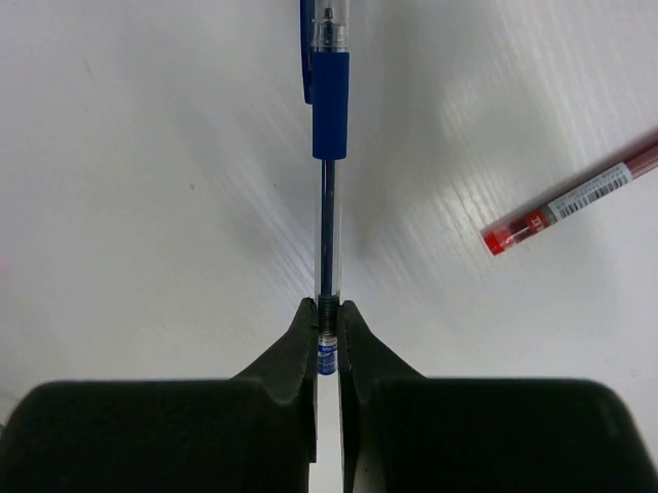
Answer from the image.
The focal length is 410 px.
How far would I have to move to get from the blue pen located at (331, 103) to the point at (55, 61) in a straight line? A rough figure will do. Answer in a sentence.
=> Going straight from the blue pen located at (331, 103) to the point at (55, 61) covers 0.14 m.
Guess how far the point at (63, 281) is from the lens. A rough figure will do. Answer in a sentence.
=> The camera depth at the point at (63, 281) is 0.22 m.
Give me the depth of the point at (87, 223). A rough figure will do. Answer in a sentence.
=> The point at (87, 223) lies at roughly 0.20 m from the camera.
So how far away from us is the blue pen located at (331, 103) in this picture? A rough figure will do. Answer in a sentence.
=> The distance from the camera to the blue pen located at (331, 103) is 0.11 m.
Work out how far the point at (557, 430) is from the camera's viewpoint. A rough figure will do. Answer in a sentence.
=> The camera depth at the point at (557, 430) is 0.03 m.
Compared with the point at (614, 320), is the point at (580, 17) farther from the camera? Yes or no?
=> No
